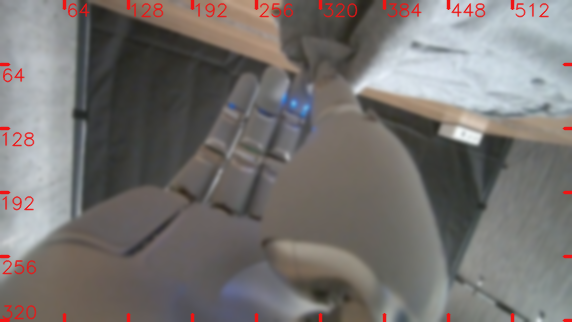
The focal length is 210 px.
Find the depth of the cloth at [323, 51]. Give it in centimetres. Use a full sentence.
In this image, the depth of the cloth at [323, 51] is roughly 12.3 cm.
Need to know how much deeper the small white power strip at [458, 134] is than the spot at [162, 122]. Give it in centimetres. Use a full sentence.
The camera's distance to the small white power strip at [458, 134] is greater than its distance to the spot at [162, 122] by 20.8 cm.
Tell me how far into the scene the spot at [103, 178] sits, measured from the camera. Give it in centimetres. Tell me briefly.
The camera depth at the spot at [103, 178] is 63.3 cm.
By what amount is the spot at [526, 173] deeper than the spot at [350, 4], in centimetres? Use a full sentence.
Compared with the spot at [350, 4], the spot at [526, 173] is farther from the lens by 141.0 cm.
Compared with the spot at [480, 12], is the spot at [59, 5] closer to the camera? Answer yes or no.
No.
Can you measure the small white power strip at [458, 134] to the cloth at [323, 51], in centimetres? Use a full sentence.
The distance from the small white power strip at [458, 134] to the cloth at [323, 51] is 95.9 cm.
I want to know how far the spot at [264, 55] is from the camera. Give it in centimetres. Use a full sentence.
From the lens, the spot at [264, 55] is about 58.1 cm away.
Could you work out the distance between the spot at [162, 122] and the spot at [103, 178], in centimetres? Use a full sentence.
distance from the spot at [162, 122] to the spot at [103, 178] is roughly 24.4 cm
